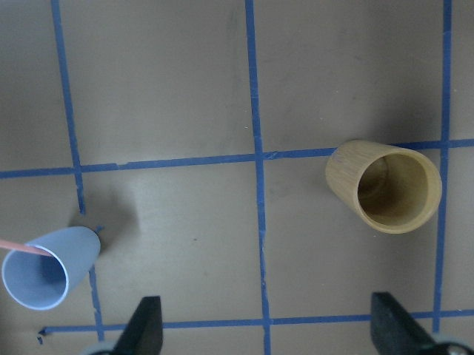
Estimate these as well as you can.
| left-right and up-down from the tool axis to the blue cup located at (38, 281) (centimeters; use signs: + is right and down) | -26.1, 9.5 |
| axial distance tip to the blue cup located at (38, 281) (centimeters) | 25.7 |
